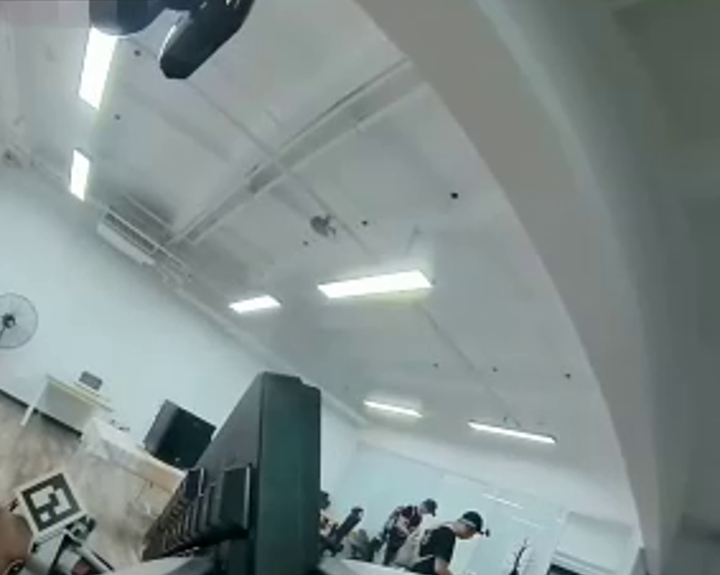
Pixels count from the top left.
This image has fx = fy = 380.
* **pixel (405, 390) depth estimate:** 7.03 m
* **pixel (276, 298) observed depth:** 4.71 m
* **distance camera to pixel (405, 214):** 3.77 m
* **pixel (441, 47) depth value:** 0.90 m
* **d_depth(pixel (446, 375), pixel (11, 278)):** 2.21 m
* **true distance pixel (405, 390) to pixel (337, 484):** 2.15 m
